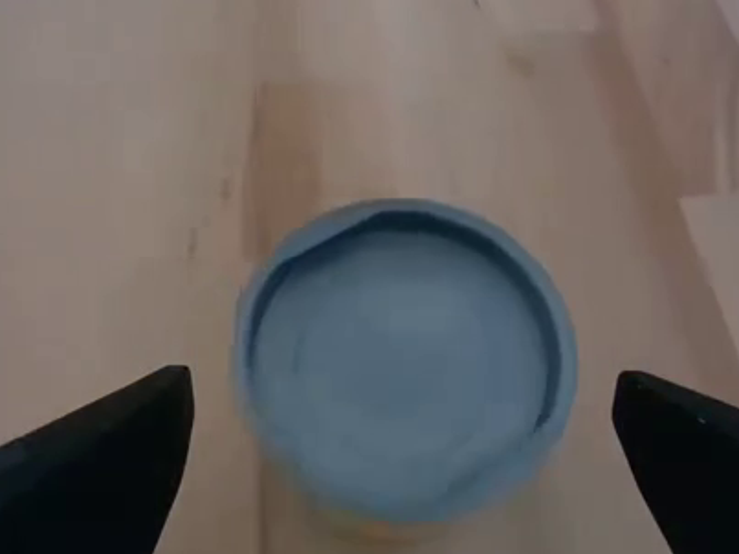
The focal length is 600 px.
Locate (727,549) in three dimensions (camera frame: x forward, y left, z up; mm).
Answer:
(79, -49, -37)

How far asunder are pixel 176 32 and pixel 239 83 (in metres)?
0.039

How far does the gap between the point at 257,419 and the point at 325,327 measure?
0.023 meters

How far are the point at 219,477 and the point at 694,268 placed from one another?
15.8 cm

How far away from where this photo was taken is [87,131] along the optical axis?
0.691 feet

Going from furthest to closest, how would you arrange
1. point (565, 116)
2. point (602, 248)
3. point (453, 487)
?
point (565, 116) > point (602, 248) > point (453, 487)

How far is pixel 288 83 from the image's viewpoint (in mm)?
223

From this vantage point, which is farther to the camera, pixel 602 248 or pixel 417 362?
pixel 602 248

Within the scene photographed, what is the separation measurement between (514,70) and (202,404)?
6.51 inches

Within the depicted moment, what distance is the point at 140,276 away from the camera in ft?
0.604

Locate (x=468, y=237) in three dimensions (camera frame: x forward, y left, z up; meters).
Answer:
(0.124, -0.020, 0.008)

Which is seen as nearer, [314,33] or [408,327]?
[408,327]

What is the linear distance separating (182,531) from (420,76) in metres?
0.174

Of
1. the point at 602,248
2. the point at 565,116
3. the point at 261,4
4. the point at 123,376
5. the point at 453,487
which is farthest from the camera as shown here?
the point at 261,4

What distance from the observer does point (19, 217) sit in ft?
0.633

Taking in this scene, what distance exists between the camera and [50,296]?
0.590 ft

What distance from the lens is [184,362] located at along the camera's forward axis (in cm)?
17.1

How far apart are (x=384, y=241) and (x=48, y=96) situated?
163mm

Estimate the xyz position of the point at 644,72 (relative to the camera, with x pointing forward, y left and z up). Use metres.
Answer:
(0.230, -0.105, 0.078)

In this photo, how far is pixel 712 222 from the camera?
19.8 centimetres

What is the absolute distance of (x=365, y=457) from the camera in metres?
0.111

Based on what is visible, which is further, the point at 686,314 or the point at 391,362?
the point at 686,314

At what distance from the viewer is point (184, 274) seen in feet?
0.605
